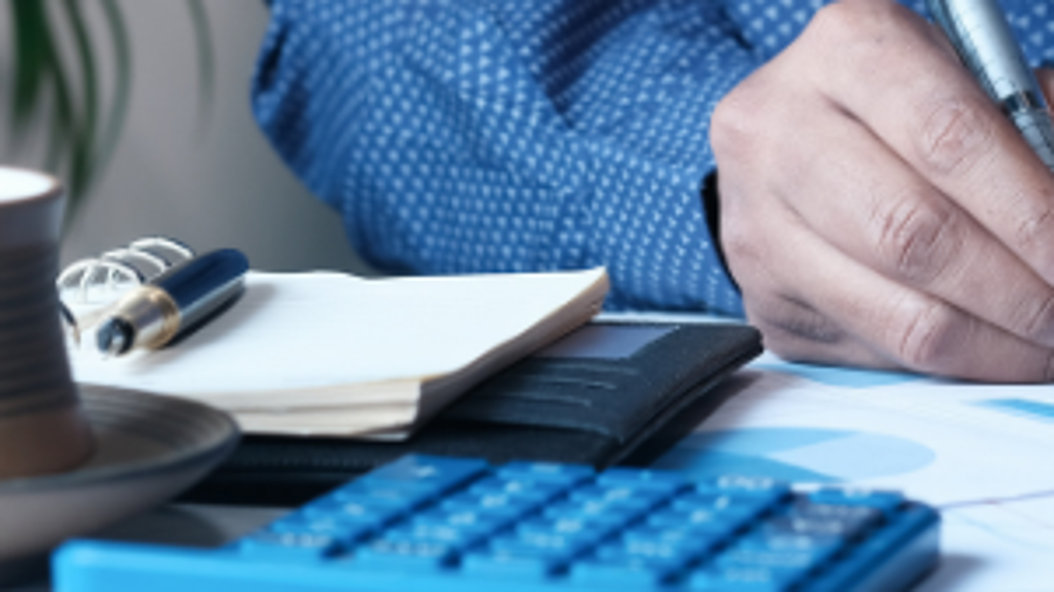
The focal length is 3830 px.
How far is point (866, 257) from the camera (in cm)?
90.1
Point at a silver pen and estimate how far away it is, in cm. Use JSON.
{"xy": [1024, 110], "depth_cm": 91.0}
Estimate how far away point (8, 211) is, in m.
0.668
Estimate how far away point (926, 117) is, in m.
0.894
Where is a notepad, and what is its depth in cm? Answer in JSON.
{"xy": [222, 362], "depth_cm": 81.4}
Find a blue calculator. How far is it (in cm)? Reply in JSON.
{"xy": [541, 569], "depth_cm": 64.4}
